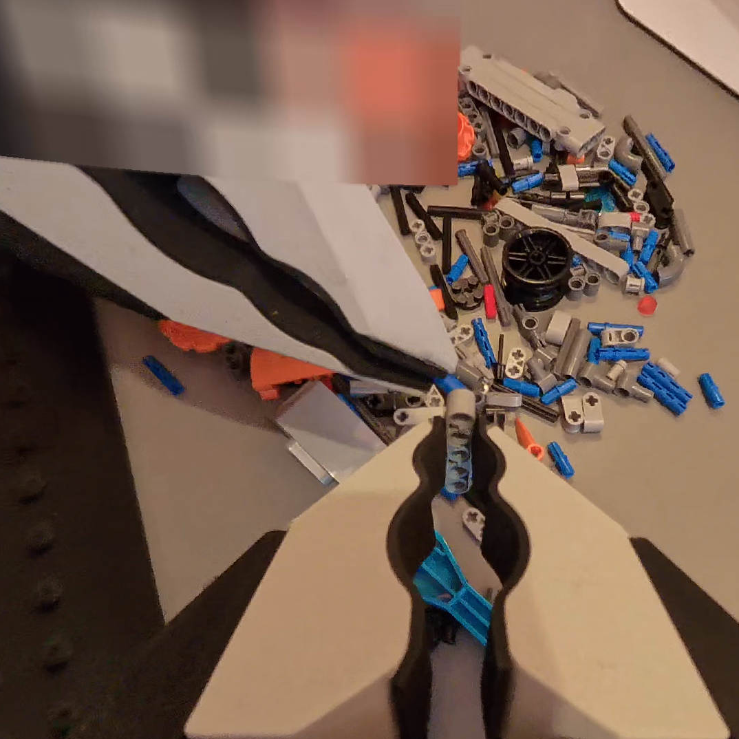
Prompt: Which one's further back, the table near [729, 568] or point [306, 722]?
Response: The table near [729, 568].

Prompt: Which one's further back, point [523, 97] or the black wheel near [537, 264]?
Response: Point [523, 97].

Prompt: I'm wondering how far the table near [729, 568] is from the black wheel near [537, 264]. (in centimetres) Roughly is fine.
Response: Approx. 15 cm.

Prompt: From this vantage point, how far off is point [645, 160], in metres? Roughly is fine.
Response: Approx. 0.28 m.

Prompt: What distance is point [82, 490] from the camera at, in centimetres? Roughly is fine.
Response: Approx. 23 cm.

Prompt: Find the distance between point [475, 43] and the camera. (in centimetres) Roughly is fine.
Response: Approx. 35 cm.

